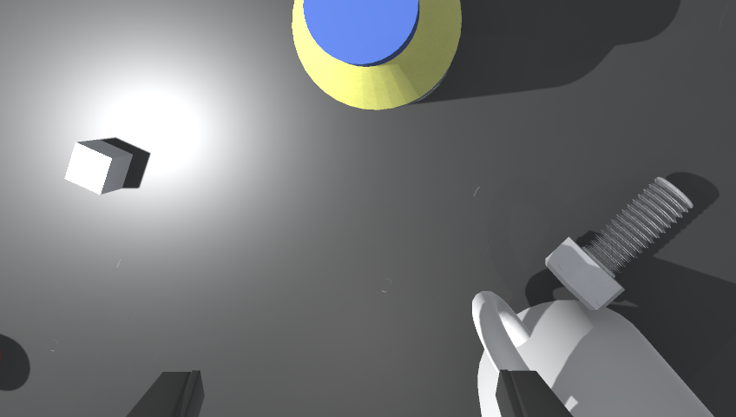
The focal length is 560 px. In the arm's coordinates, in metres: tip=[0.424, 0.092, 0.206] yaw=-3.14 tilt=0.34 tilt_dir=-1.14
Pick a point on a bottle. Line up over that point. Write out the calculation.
Bottle: at (375, 45)
Going straight down, the gripper lands at: (394, 236)
Gap right in the image ≈ 0.001 m
Gap up in the image ≈ 0.081 m
Image right, in the arm's axes = (cos(yaw), sin(yaw)) = (cos(-3.14), sin(-3.14)) = (-1.000, -0.002)
Image up, in the arm's axes = (-sin(yaw), cos(yaw)) = (0.002, -1.000)
Move = gap right * image right + gap up * image up = 0.001 * (-1.000, -0.002) + 0.081 * (0.002, -1.000) = (-0.001, -0.081) m
New position = tip + move = (0.424, 0.092) + (-0.001, -0.081) = (0.423, 0.011) m
Distance to move = sqrt((-0.001)^2 + (-0.081)^2) = 0.081 m
Lined up before the move (within 0.02 m)? 0.081 >= 0.02, so no
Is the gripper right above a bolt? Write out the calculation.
Bolt: at (611, 249)
Going straight down, the gripper lands at: (394, 236)
Gap right in the image ≈ 0.098 m
Gap up in the image ≈ 0.004 m
Image right, in the arm's axes = (cos(yaw), sin(yaw)) = (cos(-3.14), sin(-3.14)) = (-1.000, -0.002)
Image up, in the arm's axes = (-sin(yaw), cos(yaw)) = (0.002, -1.000)
Move = gap right * image right + gap up * image up = 0.098 * (-1.000, -0.002) + 0.004 * (0.002, -1.000) = (-0.098, -0.004) m
New position = tip + move = (0.424, 0.092) + (-0.098, -0.004) = (0.326, 0.088) m
Distance to move = sqrt((-0.098)^2 + (-0.004)^2) = 0.098 m
Lined up (within 0.02 m)? 0.098 >= 0.02, so no
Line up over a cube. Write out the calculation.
Cube: at (98, 166)
Going straight down, the gripper lands at: (394, 236)
Gap right in the image ≈ -0.144 m
Gap up in the image ≈ 0.033 m
Image right, in the arm's axes = (cos(yaw), sin(yaw)) = (cos(-3.14), sin(-3.14)) = (-1.000, -0.002)
Image up, in the arm's axes = (-sin(yaw), cos(yaw)) = (0.002, -1.000)
Move = gap right * image right + gap up * image up = -0.144 * (-1.000, -0.002) + 0.033 * (0.002, -1.000) = (0.144, -0.033) m
New position = tip + move = (0.424, 0.092) + (0.144, -0.033) = (0.568, 0.059) m
Distance to move = sqrt(0.144^2 + (-0.033)^2) = 0.148 m
Lined up before the move (within 0.02 m)? 0.148 >= 0.02, so no
